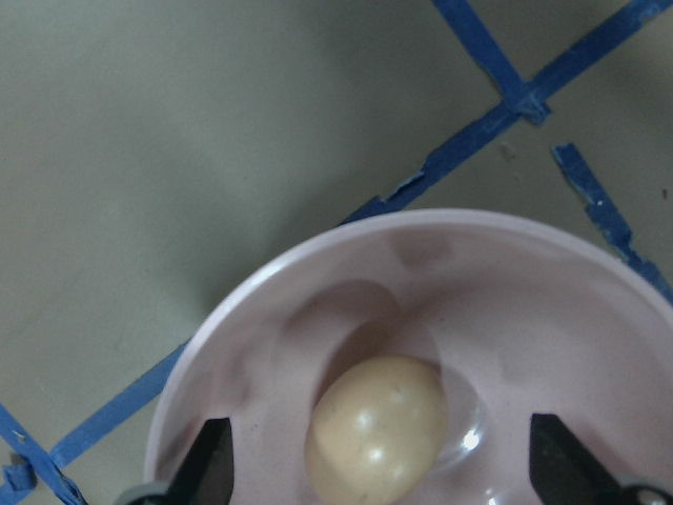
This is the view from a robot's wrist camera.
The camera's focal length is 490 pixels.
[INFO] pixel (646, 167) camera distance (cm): 17.9
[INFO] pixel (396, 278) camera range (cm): 16.9
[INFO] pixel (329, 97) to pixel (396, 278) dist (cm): 7.0
